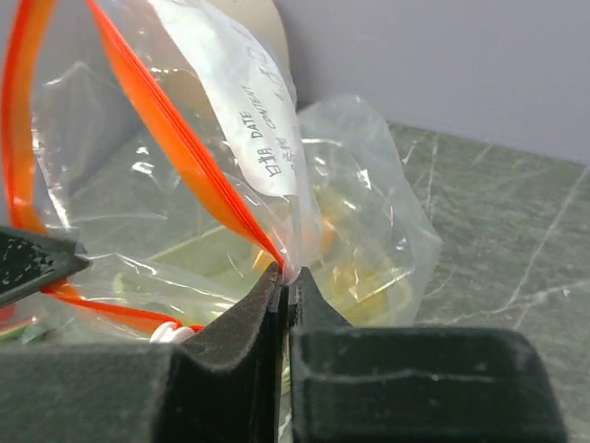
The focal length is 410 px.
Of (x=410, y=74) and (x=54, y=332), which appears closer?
(x=54, y=332)

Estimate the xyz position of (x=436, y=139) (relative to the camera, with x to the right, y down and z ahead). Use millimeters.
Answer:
(247, -142, 709)

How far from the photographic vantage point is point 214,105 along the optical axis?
0.470ft

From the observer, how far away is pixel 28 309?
565 mm

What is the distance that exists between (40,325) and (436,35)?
0.677 metres

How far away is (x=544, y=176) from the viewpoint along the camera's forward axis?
24.84 inches

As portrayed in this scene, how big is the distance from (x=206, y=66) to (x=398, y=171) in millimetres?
547

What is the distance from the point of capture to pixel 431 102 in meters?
0.687

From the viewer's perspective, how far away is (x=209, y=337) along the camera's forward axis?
0.088m

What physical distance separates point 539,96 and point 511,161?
0.108 m

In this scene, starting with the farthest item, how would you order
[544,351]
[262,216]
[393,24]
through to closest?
[393,24] > [544,351] > [262,216]

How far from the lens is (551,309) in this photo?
495mm

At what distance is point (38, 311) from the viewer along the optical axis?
0.568 metres

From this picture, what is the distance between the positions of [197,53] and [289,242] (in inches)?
3.11

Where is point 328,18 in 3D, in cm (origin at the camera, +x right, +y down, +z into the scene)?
(5.5, -32.7, 66.0)

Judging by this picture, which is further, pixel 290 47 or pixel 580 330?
pixel 290 47

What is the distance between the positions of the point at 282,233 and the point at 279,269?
0.043 ft

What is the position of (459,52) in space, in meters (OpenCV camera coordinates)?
(0.245, -0.250, 0.602)

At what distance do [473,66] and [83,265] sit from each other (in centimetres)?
60.8

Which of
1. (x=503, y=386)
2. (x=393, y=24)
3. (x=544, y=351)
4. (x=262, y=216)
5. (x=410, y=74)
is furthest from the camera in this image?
(x=410, y=74)

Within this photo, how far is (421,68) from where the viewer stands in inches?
25.60

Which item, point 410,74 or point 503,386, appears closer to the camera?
point 503,386

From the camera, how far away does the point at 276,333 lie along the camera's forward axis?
0.111 metres
